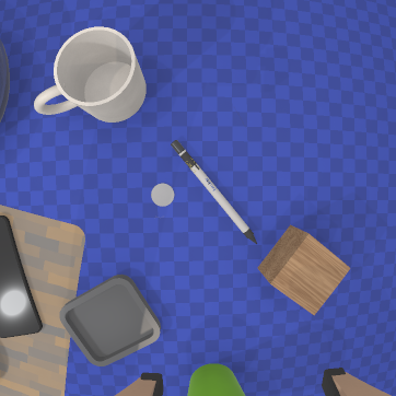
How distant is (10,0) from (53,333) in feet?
1.354

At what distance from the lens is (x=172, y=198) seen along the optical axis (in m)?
0.371

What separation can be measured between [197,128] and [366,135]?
198 millimetres

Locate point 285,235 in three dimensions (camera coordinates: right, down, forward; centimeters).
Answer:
(9.5, 4.1, 37.3)

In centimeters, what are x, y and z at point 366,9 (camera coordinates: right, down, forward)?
(21.0, -24.3, 36.9)

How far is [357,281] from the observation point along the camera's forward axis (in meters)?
0.390

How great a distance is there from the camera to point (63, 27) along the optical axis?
13.95 inches

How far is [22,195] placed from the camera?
36.5cm

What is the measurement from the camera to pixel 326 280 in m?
0.325

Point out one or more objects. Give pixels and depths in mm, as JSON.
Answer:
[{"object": "pen", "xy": [213, 190], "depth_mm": 366}, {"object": "cube", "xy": [303, 269], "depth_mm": 323}, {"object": "mug", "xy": [96, 76], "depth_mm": 357}, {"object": "coin", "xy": [162, 195], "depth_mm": 371}, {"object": "cup", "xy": [216, 394], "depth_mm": 310}, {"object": "phone", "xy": [1, 278], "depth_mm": 361}]

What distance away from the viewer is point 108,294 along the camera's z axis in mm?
373

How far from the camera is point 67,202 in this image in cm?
36.8

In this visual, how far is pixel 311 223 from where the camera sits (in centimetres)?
38.2
